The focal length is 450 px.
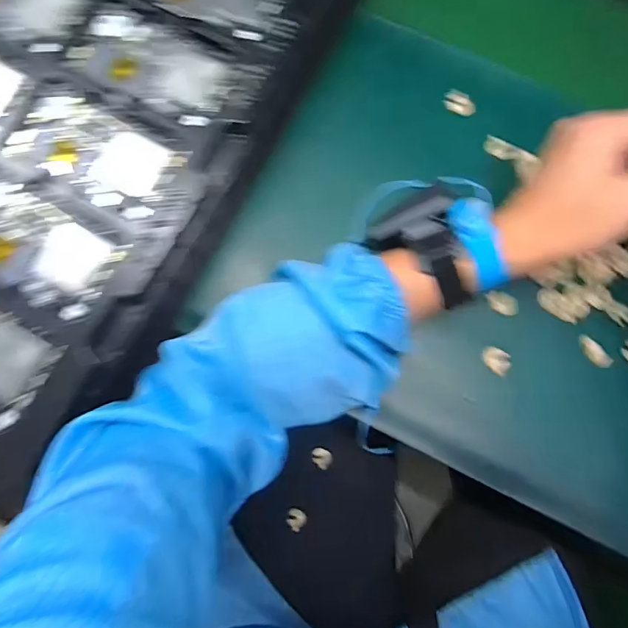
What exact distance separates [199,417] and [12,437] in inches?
5.22

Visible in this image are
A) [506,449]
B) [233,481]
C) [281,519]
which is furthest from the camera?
[281,519]

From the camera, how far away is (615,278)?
1.317ft

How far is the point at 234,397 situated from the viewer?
299mm

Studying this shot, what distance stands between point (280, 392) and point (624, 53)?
1.610 feet

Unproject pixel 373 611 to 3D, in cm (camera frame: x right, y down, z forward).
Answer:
(6.4, 32.8, 54.3)

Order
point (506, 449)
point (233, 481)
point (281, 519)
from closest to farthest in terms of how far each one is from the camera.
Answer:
1. point (233, 481)
2. point (506, 449)
3. point (281, 519)

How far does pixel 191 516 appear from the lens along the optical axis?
0.257 metres

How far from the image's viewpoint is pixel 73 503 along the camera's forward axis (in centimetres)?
23.1

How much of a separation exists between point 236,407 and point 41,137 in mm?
258

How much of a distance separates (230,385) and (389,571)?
0.407 m

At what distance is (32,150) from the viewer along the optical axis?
0.330m

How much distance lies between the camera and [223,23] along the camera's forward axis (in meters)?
0.336

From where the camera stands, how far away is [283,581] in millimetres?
507

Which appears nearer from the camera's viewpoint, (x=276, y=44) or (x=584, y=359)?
(x=276, y=44)

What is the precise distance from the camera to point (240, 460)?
31.0cm

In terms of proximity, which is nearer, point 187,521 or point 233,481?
point 187,521

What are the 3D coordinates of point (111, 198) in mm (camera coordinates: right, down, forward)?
(-152, -87, 324)

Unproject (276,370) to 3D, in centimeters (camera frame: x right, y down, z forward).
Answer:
(-2.7, 3.7, 31.3)

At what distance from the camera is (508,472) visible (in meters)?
0.390

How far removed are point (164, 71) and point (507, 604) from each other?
2.094ft

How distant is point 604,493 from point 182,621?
0.332m

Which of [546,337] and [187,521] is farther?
[546,337]
